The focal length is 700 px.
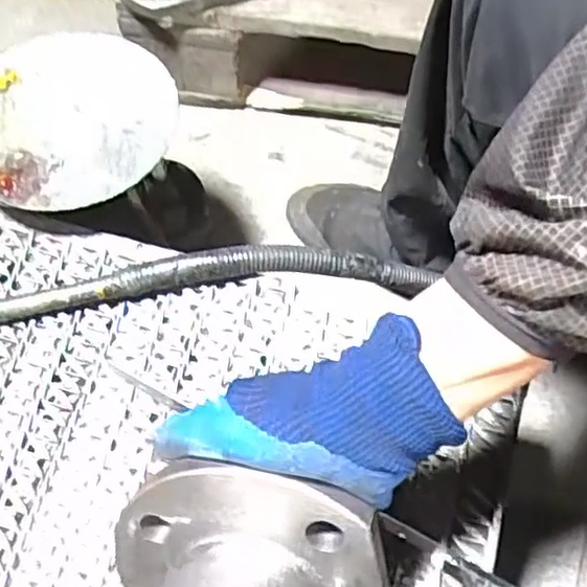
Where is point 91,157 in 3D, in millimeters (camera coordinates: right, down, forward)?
(-147, -99, 507)

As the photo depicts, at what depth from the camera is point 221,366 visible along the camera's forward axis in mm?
484

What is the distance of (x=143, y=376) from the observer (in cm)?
48.1

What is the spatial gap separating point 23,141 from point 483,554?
1.394 ft

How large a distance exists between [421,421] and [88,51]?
41.6 centimetres

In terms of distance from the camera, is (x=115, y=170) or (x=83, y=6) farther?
(x=83, y=6)

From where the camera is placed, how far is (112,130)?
51.7cm

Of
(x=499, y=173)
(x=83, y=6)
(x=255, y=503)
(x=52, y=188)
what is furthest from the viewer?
(x=83, y=6)

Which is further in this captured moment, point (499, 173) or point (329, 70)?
point (329, 70)

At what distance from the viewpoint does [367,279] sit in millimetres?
532

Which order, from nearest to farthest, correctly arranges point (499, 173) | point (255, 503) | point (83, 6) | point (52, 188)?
point (499, 173) → point (255, 503) → point (52, 188) → point (83, 6)

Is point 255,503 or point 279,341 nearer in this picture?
point 255,503

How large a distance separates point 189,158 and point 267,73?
12.6cm

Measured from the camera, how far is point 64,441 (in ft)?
1.521

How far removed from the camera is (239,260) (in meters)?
0.495

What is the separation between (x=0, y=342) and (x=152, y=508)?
220 millimetres

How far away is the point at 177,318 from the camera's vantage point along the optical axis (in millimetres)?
500

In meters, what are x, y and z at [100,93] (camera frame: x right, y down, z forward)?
(-0.146, -0.151, 0.529)

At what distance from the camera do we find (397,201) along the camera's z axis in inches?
20.16

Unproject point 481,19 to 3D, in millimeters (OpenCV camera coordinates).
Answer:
(84, -122, 313)

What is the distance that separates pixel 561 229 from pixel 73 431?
348 millimetres

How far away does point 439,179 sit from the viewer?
0.484 meters

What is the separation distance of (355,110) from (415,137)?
0.377 m
